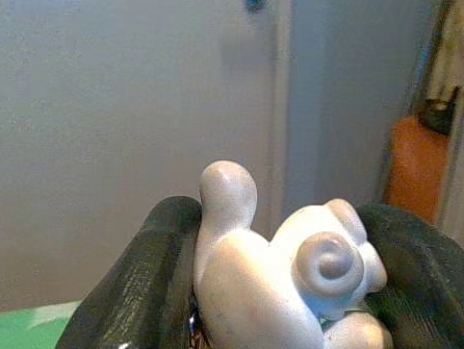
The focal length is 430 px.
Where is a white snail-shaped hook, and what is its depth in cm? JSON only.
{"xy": [280, 291], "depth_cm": 7.2}
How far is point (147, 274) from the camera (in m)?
0.066
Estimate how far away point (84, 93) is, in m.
0.821
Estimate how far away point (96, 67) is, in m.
0.816
